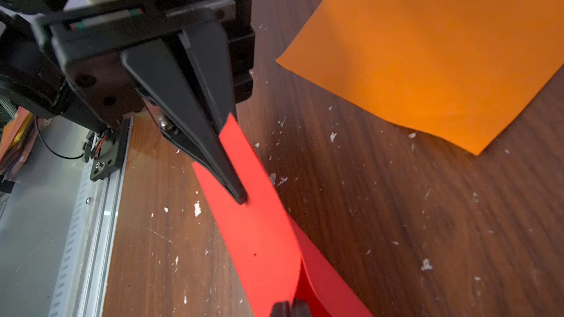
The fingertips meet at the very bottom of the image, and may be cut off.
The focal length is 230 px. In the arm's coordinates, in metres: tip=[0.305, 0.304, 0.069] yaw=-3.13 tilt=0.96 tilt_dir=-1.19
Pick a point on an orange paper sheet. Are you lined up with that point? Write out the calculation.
Orange paper sheet: at (443, 51)
Going straight down, the gripper lands at: (323, 307)
Error right in the image ~ 0.095 m
Error up in the image ~ 0.147 m
Image right, in the arm's axes = (cos(yaw), sin(yaw)) = (cos(-3.13), sin(-3.13)) = (-1.000, -0.012)
Image up, in the arm's axes = (-sin(yaw), cos(yaw)) = (0.012, -1.000)
Move = error right * image right + error up * image up = 0.095 * (-1.000, -0.012) + 0.147 * (0.012, -1.000) = (-0.093, -0.148) m
Goal = tip + move = (0.305, 0.304) + (-0.093, -0.148) = (0.212, 0.156) m
Distance to move = sqrt((-0.093)**2 + (-0.148)**2) = 0.175 m
Lined up (within 0.02 m)? 0.175 >= 0.02, so no
